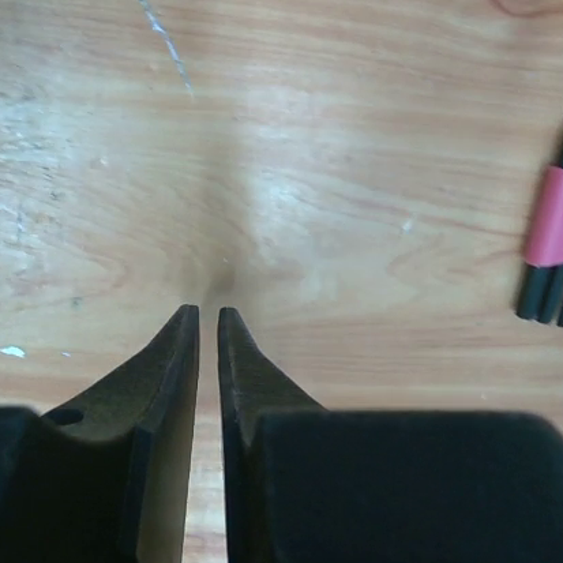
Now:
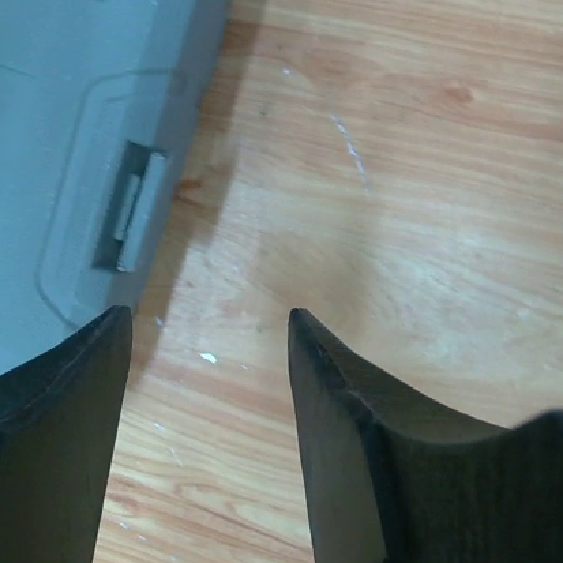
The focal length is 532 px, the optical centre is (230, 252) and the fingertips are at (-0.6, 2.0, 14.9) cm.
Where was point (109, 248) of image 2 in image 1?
out of view
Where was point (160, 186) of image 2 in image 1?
out of view
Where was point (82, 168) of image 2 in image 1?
out of view
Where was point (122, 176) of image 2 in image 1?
out of view
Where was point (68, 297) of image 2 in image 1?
out of view
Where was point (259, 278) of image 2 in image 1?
[59, 235]
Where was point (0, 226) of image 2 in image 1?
out of view
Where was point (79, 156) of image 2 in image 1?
out of view
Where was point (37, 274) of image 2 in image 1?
out of view
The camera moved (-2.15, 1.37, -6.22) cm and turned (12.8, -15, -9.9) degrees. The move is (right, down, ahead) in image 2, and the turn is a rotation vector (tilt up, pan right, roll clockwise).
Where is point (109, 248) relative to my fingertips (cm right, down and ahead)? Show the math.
Same point in image 1: out of view, so can't triangulate
Depth ≈ 18.1 cm
Right of the camera = (x - centre x) × depth / focal length = (109 - 230) × 18.1 / 532 = -4.1 cm
Down from the camera = (y - centre y) × depth / focal length = (248 - 252) × 18.1 / 532 = -0.1 cm
From the fingertips = (right, down, depth) - fingertips = (-4.1, -0.1, 18.1) - (-0.6, 2.0, 14.9) = (-3.5, -2.1, 3.2) cm
If I closed now, would that point be between the fingertips? no
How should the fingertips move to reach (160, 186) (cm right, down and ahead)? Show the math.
Same point in image 1: out of view, so can't triangulate
Depth ≈ 18.6 cm
Right of the camera = (x - centre x) × depth / focal length = (160 - 230) × 18.6 / 532 = -2.4 cm
Down from the camera = (y - centre y) × depth / focal length = (186 - 252) × 18.6 / 532 = -2.3 cm
From the fingertips = (right, down, depth) - fingertips = (-2.4, -2.3, 18.6) - (-0.6, 2.0, 14.9) = (-1.8, -4.3, 3.7) cm
If I closed now, would that point be between the fingertips? no
